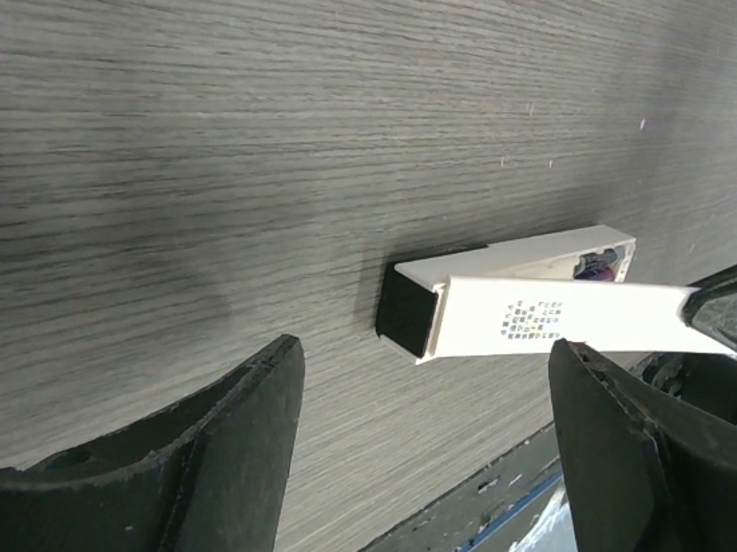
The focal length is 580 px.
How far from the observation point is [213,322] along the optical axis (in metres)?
0.158

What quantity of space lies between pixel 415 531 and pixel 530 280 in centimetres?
16.1

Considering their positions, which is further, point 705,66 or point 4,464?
point 705,66

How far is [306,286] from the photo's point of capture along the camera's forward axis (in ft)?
0.571

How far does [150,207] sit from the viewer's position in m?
0.135

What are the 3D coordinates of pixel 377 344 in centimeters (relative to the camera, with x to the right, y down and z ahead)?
(0.4, 2.4, 20.7)

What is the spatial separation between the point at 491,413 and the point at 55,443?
20.4 cm

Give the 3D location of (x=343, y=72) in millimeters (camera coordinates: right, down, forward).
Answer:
(-6, -53, 152)

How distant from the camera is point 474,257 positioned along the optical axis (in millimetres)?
207

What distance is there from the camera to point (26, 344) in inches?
5.12

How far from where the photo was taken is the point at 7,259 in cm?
12.1

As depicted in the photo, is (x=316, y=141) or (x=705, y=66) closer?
(x=316, y=141)

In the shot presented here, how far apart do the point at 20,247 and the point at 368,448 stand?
0.148 metres

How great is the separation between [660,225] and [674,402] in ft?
0.978

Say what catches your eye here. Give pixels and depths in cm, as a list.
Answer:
- thin white battery cover (575,317): 20.5 cm

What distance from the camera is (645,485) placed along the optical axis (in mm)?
78

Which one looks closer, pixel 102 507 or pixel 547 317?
pixel 102 507

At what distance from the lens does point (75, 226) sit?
12.6 cm
